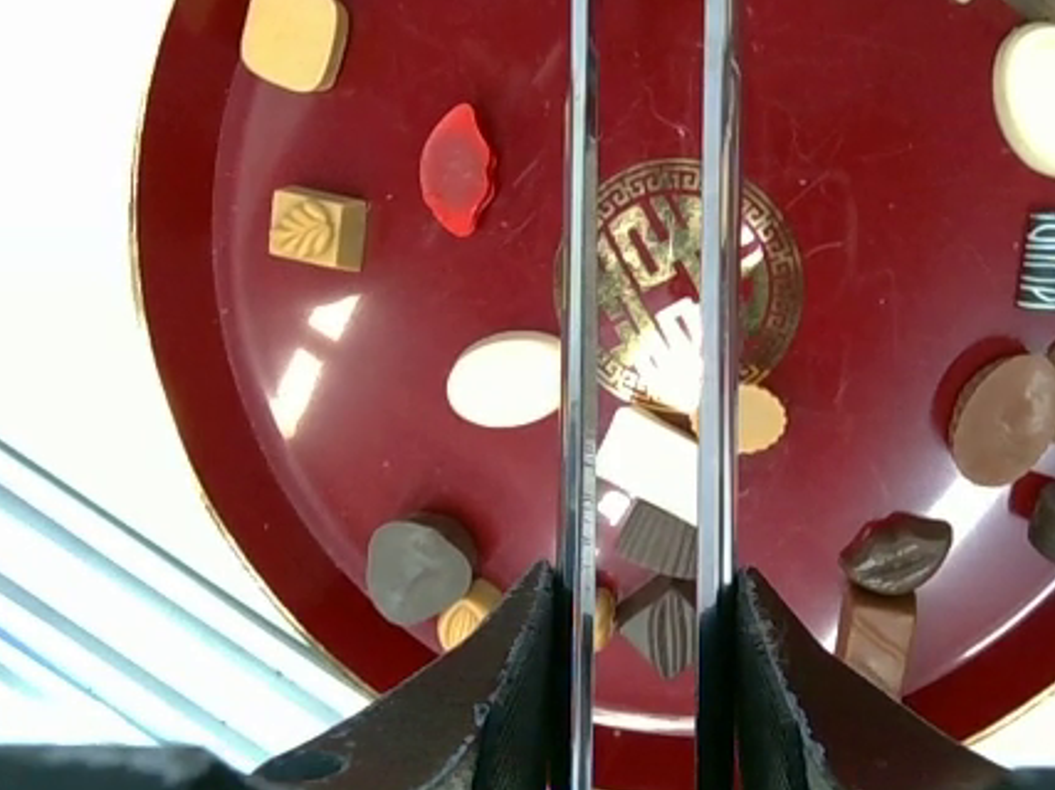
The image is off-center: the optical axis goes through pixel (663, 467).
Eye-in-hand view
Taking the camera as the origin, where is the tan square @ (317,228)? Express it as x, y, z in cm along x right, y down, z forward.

-9.5, -6.6, 26.4

